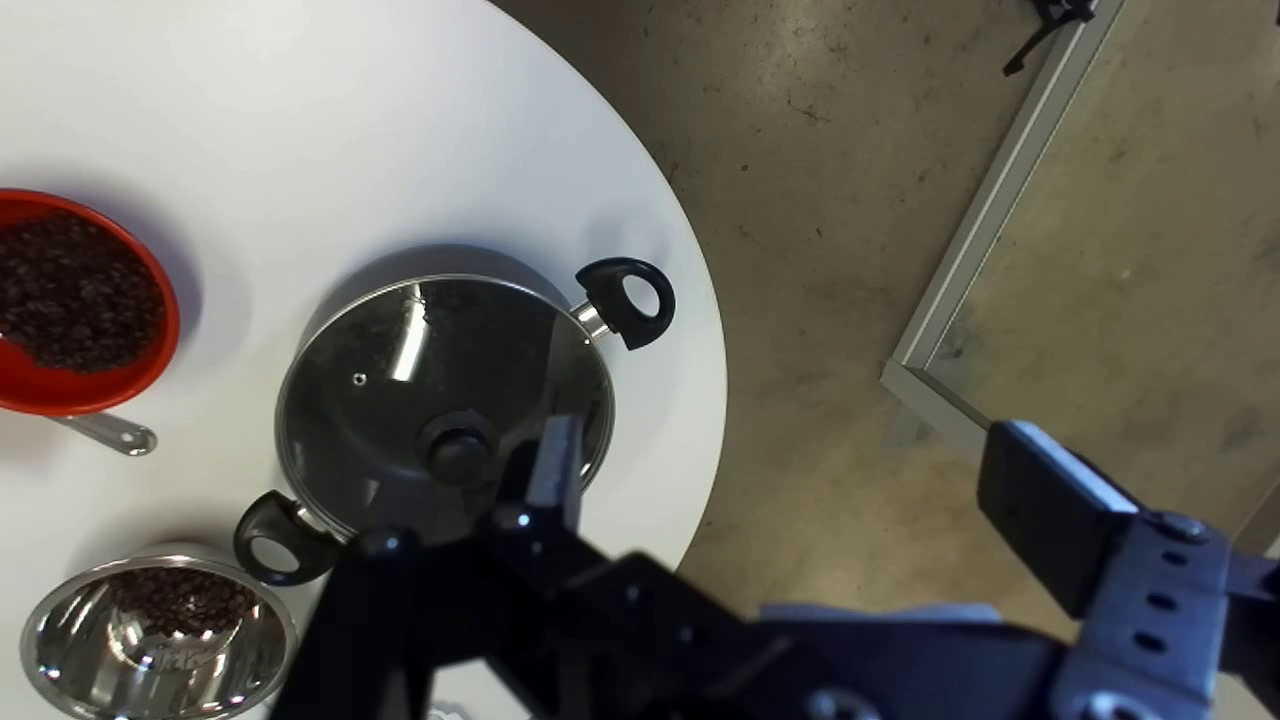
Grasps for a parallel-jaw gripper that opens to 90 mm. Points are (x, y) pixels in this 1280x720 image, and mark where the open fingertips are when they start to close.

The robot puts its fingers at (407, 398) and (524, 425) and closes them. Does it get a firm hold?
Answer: No

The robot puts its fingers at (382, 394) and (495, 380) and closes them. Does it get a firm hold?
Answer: No

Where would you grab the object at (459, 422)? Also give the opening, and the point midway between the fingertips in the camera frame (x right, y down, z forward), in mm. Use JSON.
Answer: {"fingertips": [[402, 447], [509, 429]], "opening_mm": 77, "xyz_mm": [-132, 57, 534]}

